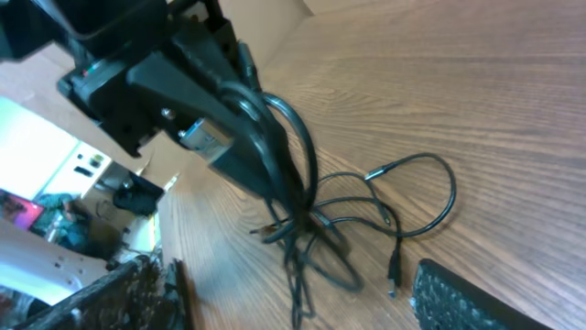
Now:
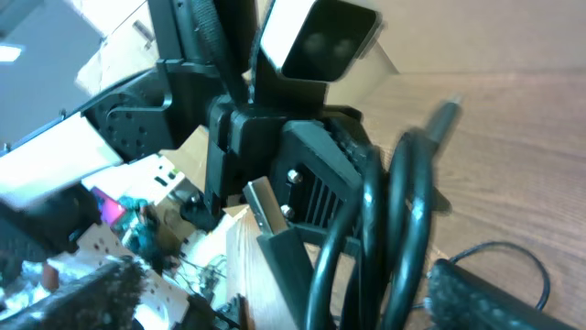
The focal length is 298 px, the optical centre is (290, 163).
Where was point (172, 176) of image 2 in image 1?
[96, 163]
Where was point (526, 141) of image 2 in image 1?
[427, 54]
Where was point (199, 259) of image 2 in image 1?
[143, 245]
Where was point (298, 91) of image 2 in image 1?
moved
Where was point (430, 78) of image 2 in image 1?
[342, 14]
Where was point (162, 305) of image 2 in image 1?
[74, 278]
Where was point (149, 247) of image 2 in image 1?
[83, 244]
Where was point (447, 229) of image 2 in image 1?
[363, 147]
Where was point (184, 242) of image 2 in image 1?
[125, 232]
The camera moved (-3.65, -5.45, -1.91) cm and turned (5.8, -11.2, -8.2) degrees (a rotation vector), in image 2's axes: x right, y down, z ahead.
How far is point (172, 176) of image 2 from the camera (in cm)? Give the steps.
Match in image 1: (96, 163)
Lens distortion: small
Corrected for the turn = (96, 163) rotated by (-5.8, 11.2, 8.2) degrees = (170, 171)
Shift in y = 171 - 176 = -5 px, too small to triangulate
Depth ≈ 352.2 cm
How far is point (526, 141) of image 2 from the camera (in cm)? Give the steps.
Match in image 1: (427, 54)
Lens distortion: small
Corrected for the turn = (427, 54) rotated by (-5.8, 11.2, 8.2) degrees = (514, 103)
Shift in y = 103 - 141 = -38 px
Pixels from centre = 103 - 163 = -60 px
Depth = (focal length * move down - pixels from centre * move ahead) / shift = (298 * (-5.45) - (-60) * (-1.91)) / (-38) = (-1624.1 - 114.6) / (-38) = -1738.7 / (-38) = 45.8 cm
